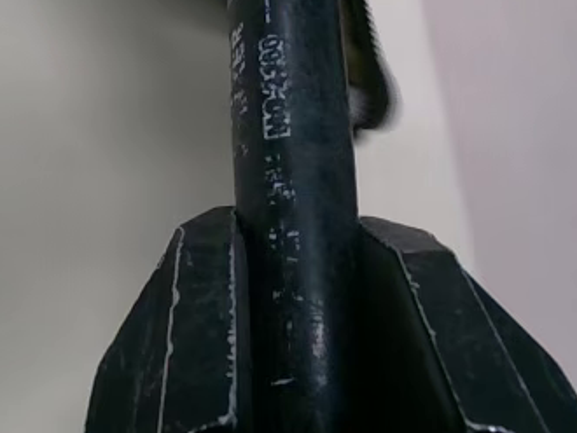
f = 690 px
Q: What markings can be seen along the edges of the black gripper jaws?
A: Thin, pale, uneven lines
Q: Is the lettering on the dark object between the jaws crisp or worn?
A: Worn and patchy
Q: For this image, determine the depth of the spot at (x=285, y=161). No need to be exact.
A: The depth is 9 centimeters.
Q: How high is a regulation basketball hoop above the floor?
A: A regulation basketball hoop is 10 feet, or about 3.05 metres, above the floor.
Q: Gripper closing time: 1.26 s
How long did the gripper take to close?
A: The gripper took 1.26 s to close.
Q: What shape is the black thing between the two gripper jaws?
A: It is a long, straight cylinder.
